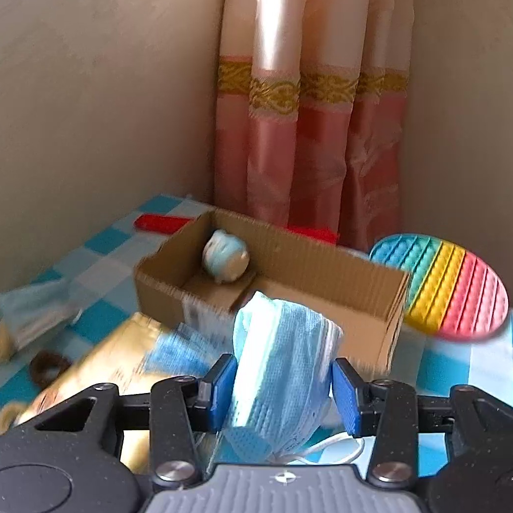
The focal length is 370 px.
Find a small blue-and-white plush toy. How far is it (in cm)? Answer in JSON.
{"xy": [225, 256], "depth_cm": 36.9}
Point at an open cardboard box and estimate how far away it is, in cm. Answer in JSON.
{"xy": [347, 281], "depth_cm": 37.0}
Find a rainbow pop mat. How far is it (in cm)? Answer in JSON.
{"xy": [451, 286], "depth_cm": 42.9}
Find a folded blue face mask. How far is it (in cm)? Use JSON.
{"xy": [283, 361], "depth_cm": 12.4}
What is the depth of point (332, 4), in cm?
43.1
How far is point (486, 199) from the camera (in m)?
0.964
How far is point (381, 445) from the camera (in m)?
0.065
